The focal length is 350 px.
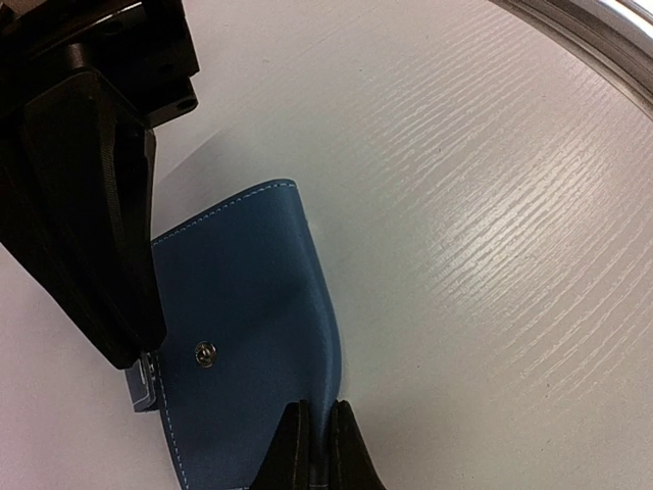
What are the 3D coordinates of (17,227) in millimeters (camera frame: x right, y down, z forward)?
(-77, -3, 67)

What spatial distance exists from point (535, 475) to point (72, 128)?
0.521 feet

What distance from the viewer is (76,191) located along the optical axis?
0.230ft

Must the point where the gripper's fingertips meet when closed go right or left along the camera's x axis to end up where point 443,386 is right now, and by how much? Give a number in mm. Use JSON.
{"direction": "right", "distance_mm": 39}

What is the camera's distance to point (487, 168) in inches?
4.33

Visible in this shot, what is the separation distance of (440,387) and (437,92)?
109 millimetres

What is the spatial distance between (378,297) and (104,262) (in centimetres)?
8.3

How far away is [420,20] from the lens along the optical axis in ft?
0.461

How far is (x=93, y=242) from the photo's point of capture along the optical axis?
76 millimetres

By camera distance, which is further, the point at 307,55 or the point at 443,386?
the point at 307,55

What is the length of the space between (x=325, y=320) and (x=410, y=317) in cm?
2.7

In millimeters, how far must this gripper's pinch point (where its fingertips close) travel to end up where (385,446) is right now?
25

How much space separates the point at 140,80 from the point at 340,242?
0.087 meters

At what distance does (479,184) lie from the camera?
110 millimetres

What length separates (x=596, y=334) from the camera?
0.266 feet

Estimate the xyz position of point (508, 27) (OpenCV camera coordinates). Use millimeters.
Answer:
(89, -98, 123)

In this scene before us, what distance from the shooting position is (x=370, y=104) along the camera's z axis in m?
0.135

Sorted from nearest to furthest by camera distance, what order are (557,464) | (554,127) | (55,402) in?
(557,464) < (554,127) < (55,402)

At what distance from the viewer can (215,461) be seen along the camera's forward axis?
10.0 cm

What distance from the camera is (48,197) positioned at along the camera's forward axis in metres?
0.068

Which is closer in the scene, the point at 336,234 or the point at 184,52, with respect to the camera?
the point at 184,52

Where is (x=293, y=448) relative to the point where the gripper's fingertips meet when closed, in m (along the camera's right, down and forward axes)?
(-0.005, -0.006, -0.025)

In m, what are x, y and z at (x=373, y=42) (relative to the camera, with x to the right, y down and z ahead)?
(0.027, -0.093, 0.146)

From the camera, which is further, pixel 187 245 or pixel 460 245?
pixel 187 245

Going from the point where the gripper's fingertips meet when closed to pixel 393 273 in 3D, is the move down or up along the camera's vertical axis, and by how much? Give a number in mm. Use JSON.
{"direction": "up", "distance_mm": 42}

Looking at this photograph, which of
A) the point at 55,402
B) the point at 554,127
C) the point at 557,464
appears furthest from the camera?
the point at 55,402

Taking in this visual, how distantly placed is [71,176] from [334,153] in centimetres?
9.4
